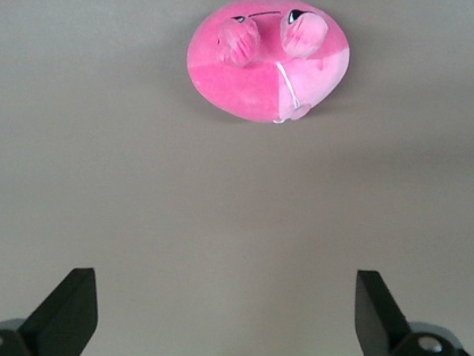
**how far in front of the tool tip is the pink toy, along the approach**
~30.3cm

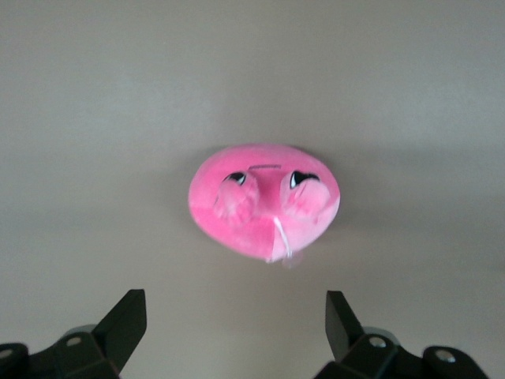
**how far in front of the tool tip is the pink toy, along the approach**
~15.1cm

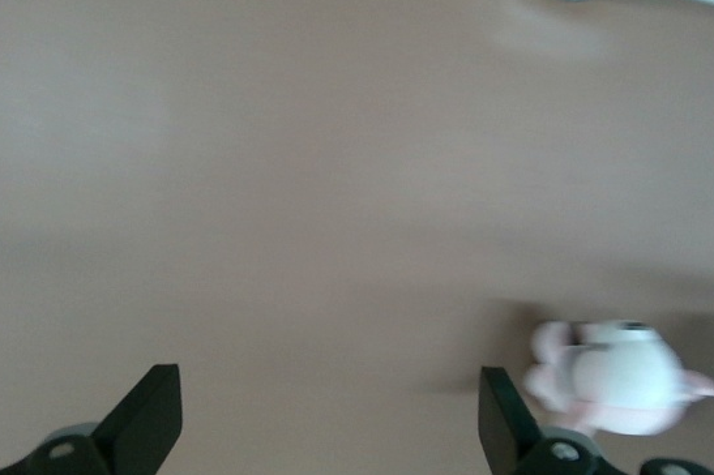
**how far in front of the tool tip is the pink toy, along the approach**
~30.2cm

